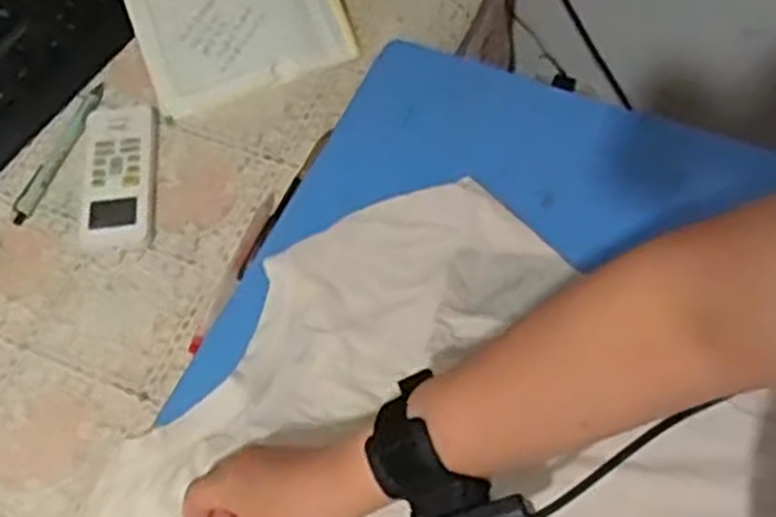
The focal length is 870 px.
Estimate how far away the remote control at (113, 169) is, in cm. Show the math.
Edges: (121, 107), (114, 248)
True size parallel to the image plane: about 11.4 cm
Size in the image = sqrt((121 - 114)^2 + (248 - 107)^2) = 141 px
Distance = focal length * true size / size in the image = 870 * 11.4 / 141 = 70.3 cm
